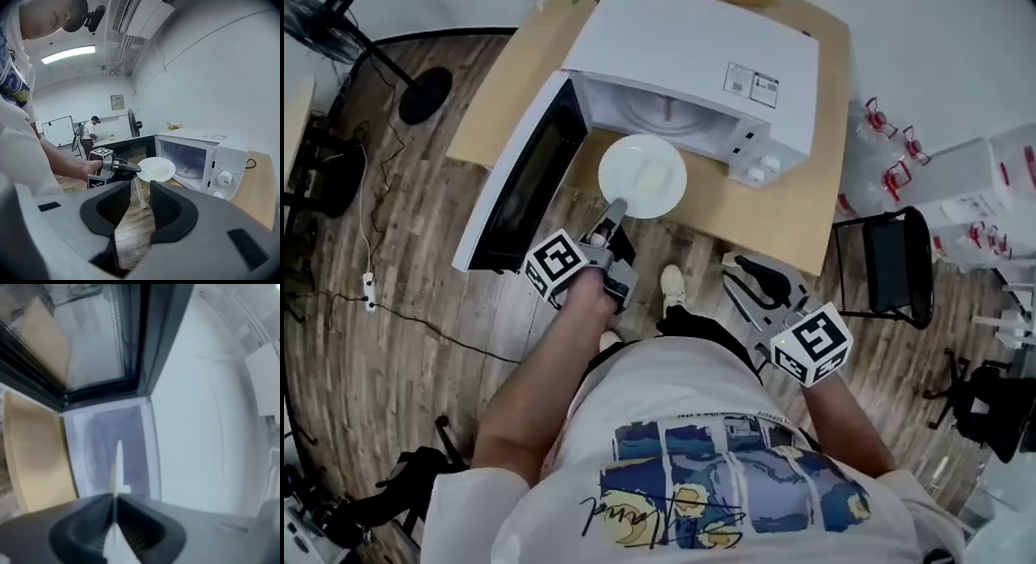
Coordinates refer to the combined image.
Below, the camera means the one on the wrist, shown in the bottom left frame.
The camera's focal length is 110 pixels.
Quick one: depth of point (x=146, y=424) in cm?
It's roughly 27.6 cm from the lens.
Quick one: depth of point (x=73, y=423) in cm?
It's roughly 25.0 cm from the lens.
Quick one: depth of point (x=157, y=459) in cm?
It's roughly 27.4 cm from the lens.
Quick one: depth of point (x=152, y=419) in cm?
It's roughly 27.7 cm from the lens.
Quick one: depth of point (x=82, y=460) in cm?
It's roughly 24.5 cm from the lens.
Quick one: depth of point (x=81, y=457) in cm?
It's roughly 24.5 cm from the lens.
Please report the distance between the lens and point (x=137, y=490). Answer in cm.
It's 29.0 cm away.
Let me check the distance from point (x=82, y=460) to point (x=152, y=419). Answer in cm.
They're about 20.6 cm apart.
